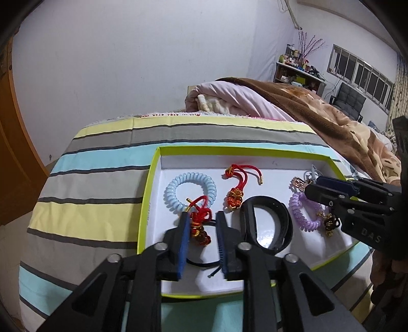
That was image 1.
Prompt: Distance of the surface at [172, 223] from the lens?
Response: 14.3 centimetres

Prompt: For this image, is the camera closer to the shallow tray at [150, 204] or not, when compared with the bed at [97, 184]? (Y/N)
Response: Y

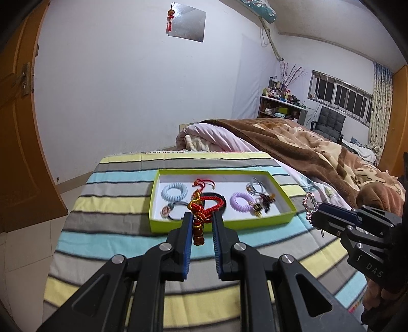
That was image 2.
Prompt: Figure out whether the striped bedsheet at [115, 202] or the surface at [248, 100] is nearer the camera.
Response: the striped bedsheet at [115, 202]

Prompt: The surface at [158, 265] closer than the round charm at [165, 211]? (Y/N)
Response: Y

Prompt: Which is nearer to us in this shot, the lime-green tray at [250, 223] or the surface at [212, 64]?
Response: the lime-green tray at [250, 223]

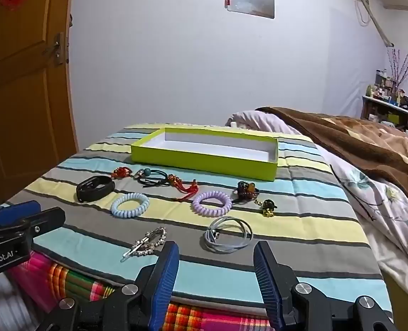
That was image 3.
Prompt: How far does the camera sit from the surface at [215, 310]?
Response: 14.6 centimetres

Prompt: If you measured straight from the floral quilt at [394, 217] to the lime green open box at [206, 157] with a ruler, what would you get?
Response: 43.6 centimetres

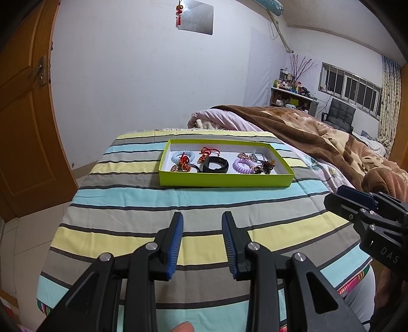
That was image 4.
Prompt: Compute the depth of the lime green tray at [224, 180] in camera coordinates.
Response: 28.6 centimetres

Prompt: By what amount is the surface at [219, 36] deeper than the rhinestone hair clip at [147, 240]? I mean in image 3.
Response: 113.2 centimetres

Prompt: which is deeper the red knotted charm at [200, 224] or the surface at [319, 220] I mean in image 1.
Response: the surface at [319, 220]

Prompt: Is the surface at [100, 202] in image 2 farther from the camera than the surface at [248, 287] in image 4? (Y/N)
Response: Y

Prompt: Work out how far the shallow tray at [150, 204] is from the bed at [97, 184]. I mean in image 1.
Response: 9.4 centimetres

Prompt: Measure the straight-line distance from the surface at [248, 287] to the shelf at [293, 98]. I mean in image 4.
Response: 268.9 centimetres

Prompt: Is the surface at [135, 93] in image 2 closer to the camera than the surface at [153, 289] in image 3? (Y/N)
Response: N

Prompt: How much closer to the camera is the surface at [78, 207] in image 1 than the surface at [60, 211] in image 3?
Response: 2.4 centimetres

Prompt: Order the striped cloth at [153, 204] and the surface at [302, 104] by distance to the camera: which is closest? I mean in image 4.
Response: the striped cloth at [153, 204]

